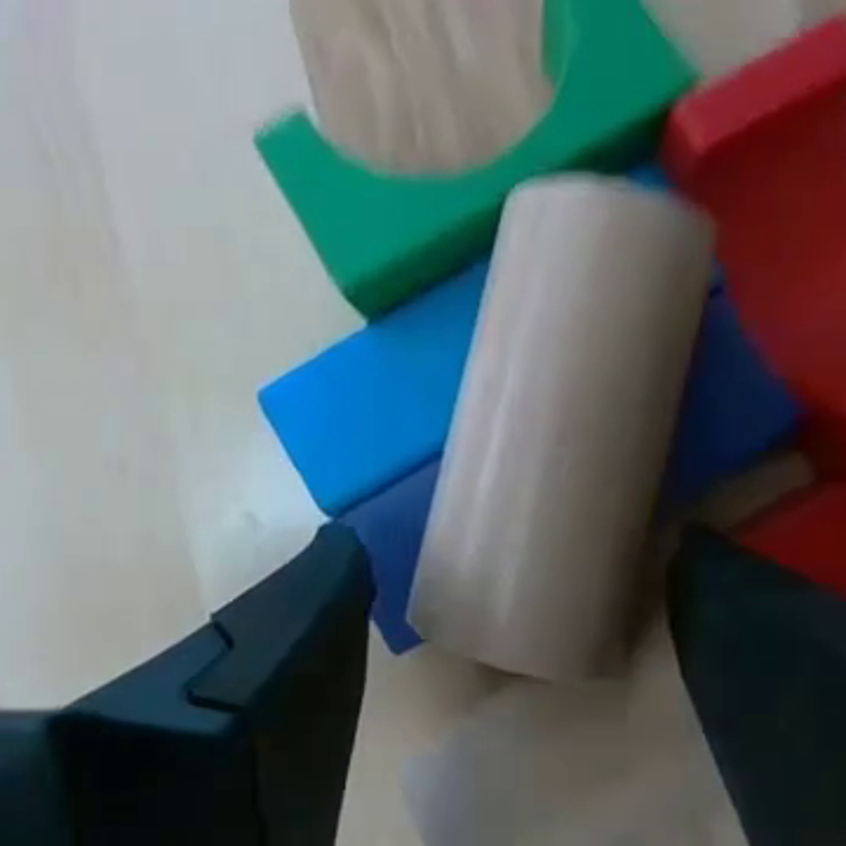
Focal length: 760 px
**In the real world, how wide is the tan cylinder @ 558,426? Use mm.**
Measured across, the tan cylinder @ 558,426 comes to 28 mm.

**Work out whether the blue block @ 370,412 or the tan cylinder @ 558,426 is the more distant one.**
As for the blue block @ 370,412 and the tan cylinder @ 558,426, the farther away is the blue block.

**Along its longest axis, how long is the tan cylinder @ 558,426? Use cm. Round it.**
Tip to tip, the tan cylinder @ 558,426 measures about 6 cm.

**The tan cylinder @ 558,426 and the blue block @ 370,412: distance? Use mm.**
The 3D distance between the tan cylinder @ 558,426 and the blue block @ 370,412 comes to 38 mm.

